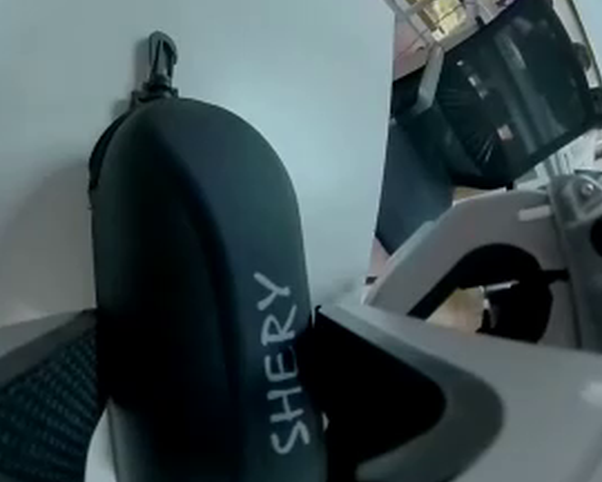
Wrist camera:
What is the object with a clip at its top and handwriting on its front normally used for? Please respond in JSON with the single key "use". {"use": "storing and protecting items such as glasses"}
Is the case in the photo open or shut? Shut.
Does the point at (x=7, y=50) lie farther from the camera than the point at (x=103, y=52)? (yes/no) no
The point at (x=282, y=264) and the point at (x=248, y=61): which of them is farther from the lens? The point at (x=248, y=61) lies farther out.
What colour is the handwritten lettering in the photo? The handwritten lettering is white or light grey.
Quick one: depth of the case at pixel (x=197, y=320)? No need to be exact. The depth is 10 centimeters.
